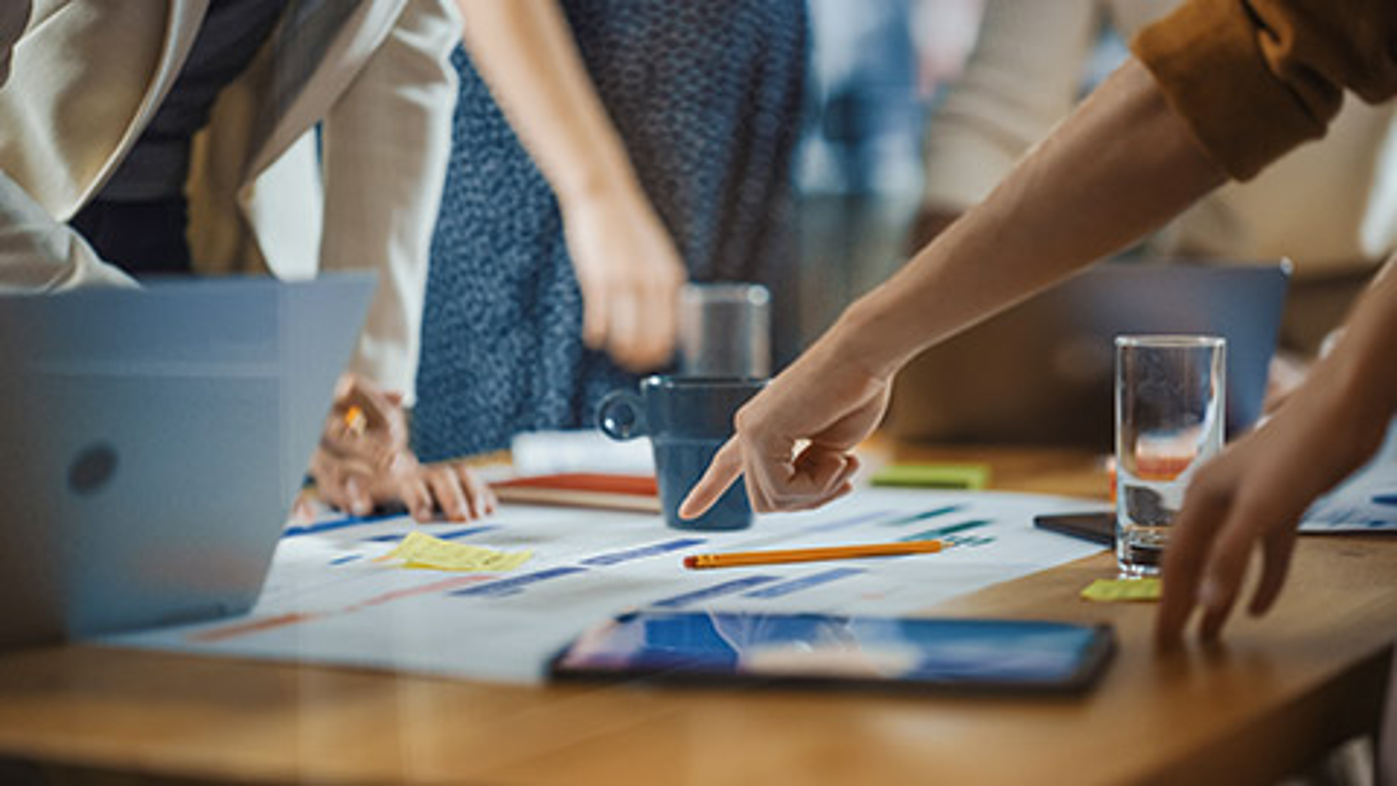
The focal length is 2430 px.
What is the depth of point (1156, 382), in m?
1.432
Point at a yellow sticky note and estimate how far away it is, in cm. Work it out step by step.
Position in the image: (455, 554)
Edges: (391, 551), (528, 560)
Span in pixels = sqrt((528 - 391)^2 + (560 - 551)^2) = 137 px
Physical span ≈ 8.5 cm
Depth = focal length * physical span / span in pixels = 2430 * 8.5 / 137 = 150.8 cm
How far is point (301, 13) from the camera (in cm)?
150.3
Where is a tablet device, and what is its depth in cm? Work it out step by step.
Position in the image: (842, 653)
Edges: (568, 647), (1110, 653)
Span in pixels = sqrt((1110 - 568)^2 + (653 - 647)^2) = 542 px
Physical span ≈ 26.8 cm
Depth = focal length * physical span / span in pixels = 2430 * 26.8 / 542 = 120.2 cm
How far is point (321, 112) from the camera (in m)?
1.512
